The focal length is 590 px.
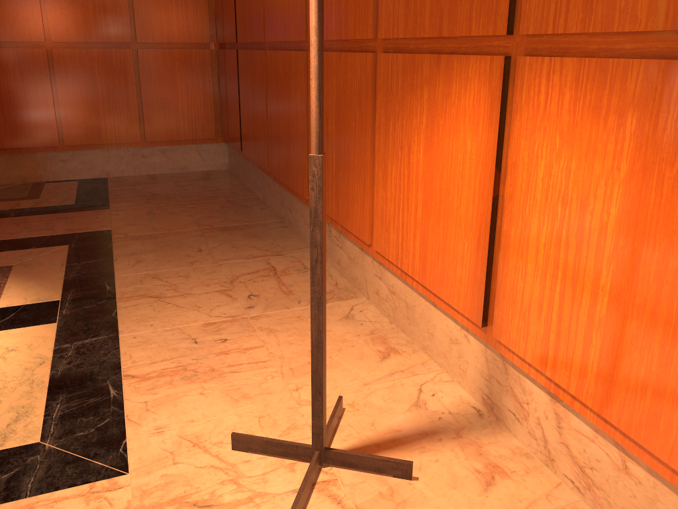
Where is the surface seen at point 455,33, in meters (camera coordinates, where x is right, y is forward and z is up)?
(0.33, 1.66, 0.56)

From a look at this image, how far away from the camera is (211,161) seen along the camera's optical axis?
5.27 meters

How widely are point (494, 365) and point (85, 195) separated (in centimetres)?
360

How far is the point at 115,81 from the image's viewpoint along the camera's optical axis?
4.76 m

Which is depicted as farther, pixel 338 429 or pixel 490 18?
pixel 338 429

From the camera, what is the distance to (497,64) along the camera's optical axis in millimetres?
1497

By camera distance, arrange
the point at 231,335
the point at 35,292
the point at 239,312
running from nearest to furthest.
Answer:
the point at 231,335 → the point at 239,312 → the point at 35,292

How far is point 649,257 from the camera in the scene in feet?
3.70

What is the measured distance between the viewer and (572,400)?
1.40 m

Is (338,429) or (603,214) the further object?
(338,429)

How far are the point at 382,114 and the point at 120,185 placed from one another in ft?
10.4

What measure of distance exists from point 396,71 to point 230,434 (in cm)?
128

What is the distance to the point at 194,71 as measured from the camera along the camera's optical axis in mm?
4962

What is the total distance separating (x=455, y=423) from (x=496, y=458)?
0.18 meters

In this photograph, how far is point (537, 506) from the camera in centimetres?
142

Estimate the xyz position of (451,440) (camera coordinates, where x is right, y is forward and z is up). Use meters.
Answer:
(0.32, 1.66, -0.59)

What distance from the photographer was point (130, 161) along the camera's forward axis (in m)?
5.02

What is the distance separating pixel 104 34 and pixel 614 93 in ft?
14.5

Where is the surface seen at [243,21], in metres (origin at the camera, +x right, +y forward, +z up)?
(-0.66, 4.02, 1.43)

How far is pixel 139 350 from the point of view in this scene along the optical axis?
7.05 ft

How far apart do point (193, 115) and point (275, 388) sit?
364cm

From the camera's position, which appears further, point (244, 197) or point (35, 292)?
point (244, 197)

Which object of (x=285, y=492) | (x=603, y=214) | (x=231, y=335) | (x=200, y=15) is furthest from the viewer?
(x=200, y=15)
